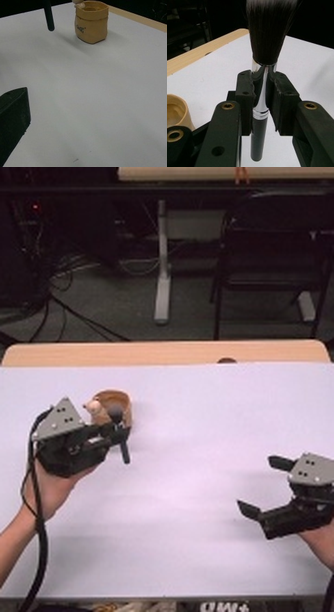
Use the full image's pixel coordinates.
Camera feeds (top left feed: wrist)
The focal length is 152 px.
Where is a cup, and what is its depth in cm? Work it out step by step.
Pixel: (92, 21)
Edges: (74, 22), (106, 22)
Size in pixels = 106 - 74 = 32 px
Real size ≈ 7.5 cm
Depth = focal length · real size / size in pixels = 152 · 7.5 / 32 = 35.6 cm
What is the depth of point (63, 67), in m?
0.300
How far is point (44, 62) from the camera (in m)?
0.313
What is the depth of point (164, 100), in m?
0.233
